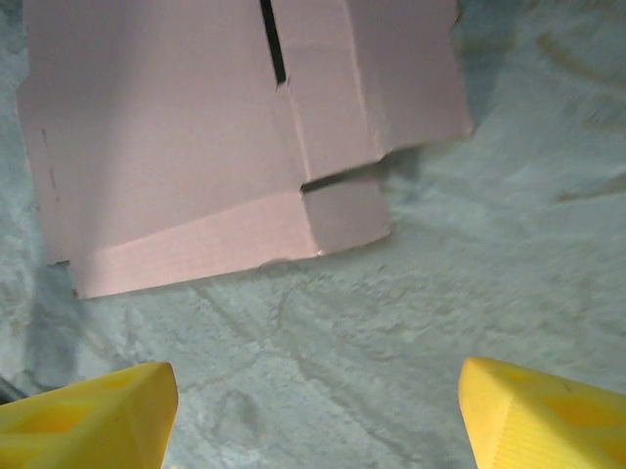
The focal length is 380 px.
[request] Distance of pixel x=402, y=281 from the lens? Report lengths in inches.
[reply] 5.6 inches
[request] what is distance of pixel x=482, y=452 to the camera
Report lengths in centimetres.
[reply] 8.4 centimetres
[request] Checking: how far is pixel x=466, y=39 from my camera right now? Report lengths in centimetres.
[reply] 12.8 centimetres
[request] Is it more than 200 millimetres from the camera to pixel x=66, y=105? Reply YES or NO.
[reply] YES
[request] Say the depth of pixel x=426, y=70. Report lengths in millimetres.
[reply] 134 millimetres
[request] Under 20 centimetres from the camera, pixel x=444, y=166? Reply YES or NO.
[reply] YES
